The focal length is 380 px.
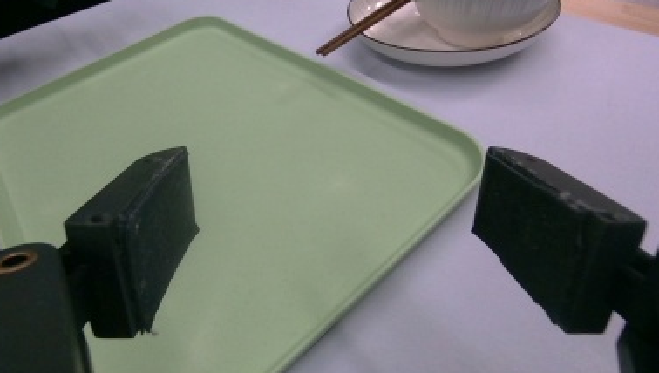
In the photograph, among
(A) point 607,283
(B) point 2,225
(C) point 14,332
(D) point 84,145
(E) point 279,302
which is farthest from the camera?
(D) point 84,145

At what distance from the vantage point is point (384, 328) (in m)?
0.184

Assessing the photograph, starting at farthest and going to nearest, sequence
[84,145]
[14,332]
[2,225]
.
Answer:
[84,145]
[2,225]
[14,332]

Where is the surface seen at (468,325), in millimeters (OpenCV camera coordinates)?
(65, 65, 180)

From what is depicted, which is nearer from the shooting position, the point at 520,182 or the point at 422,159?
the point at 520,182

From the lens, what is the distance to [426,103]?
0.300 meters

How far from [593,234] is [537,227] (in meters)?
0.013

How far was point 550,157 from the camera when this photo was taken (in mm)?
247

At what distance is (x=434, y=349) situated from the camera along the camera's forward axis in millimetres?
175

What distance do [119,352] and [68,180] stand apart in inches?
6.20

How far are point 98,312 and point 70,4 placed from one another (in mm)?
677

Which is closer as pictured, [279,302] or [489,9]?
[279,302]

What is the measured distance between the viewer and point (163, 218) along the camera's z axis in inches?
3.29

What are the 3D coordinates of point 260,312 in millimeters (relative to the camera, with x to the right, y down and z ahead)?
(-35, 65, 193)

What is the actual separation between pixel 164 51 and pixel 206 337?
13.21 inches

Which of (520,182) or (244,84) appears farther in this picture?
(244,84)

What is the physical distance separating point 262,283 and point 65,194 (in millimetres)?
176

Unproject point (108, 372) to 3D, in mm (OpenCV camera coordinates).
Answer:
(-107, 90, 180)

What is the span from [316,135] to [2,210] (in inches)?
8.94

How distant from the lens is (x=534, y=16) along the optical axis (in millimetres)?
300

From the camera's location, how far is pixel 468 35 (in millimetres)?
313

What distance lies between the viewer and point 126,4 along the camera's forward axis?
0.532 m

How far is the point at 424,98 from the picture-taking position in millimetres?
305
